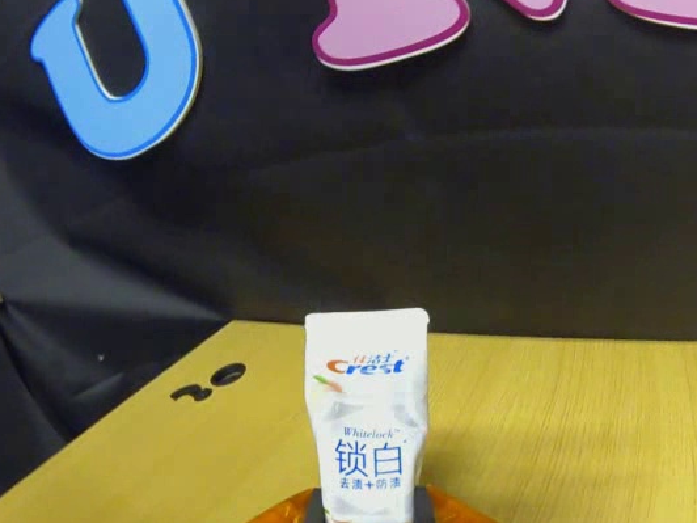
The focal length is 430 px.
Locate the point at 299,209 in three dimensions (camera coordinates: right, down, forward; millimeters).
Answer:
(-50, -62, 428)

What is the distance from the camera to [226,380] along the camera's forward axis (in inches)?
20.50

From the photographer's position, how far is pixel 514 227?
1.116 ft

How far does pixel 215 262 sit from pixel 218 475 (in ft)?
1.033

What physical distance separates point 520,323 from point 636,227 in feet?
0.566

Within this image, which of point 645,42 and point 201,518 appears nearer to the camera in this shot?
point 645,42

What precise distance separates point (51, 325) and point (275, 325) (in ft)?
1.665

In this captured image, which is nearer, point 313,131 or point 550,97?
point 550,97

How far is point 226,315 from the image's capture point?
65.6 centimetres

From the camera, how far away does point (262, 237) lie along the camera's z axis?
1.577 ft

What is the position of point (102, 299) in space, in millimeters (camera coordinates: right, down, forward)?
(-461, 67, 691)

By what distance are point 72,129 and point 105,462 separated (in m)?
0.494

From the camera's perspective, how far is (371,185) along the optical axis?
0.375 metres

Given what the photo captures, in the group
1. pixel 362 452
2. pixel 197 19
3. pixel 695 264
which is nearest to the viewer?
pixel 362 452

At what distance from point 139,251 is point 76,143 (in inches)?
8.43

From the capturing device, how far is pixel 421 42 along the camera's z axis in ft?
0.889

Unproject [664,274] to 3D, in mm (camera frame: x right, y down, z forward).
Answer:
(275, 4, 292)

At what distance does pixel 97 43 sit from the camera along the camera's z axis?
36.3 centimetres

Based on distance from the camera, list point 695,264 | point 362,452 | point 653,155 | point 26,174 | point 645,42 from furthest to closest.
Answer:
point 26,174
point 695,264
point 653,155
point 645,42
point 362,452

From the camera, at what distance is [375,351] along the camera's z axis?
12.9cm

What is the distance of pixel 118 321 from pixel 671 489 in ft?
2.784

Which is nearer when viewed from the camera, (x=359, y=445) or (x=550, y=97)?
(x=359, y=445)

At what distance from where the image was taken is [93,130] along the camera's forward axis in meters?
0.441
